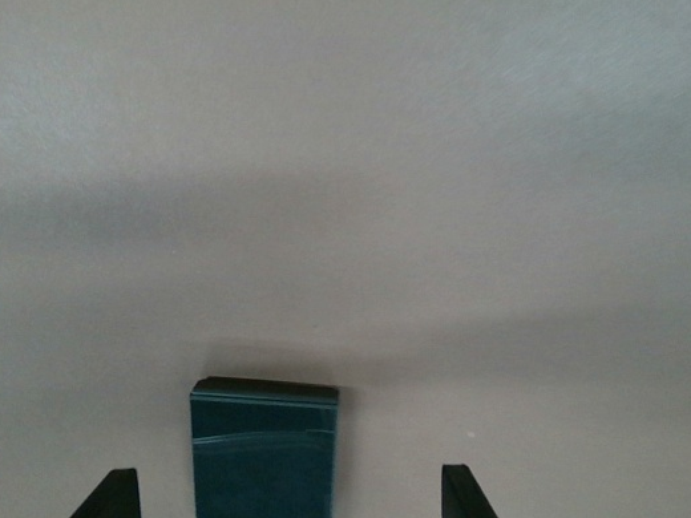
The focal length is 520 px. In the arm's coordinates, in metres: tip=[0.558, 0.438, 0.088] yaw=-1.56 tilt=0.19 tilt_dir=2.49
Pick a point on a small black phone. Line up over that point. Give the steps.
Small black phone: pixel (265, 460)
Spot straight below the gripper: (321, 364)
Offset right in the image ≈ -0.025 m
Offset up in the image ≈ -0.043 m
Image right, in the arm's axes = (cos(yaw), sin(yaw)) = (cos(-1.56), sin(-1.56)) = (0.011, -1.000)
Image up, in the arm's axes = (-sin(yaw), cos(yaw)) = (1.000, 0.011)
Move = offset right × image right + offset up × image up = -0.025 × (0.011, -1.000) + (-0.043) × (1.000, 0.011) = (-0.043, 0.025) m
Goal = tip + move = (0.558, 0.438) + (-0.043, 0.025) = (0.515, 0.463) m
Length of the move = √((-0.043)² + 0.025²) = 0.050 m
Lined up already (within 0.02 m)? 0.050 ≥ 0.02, so no
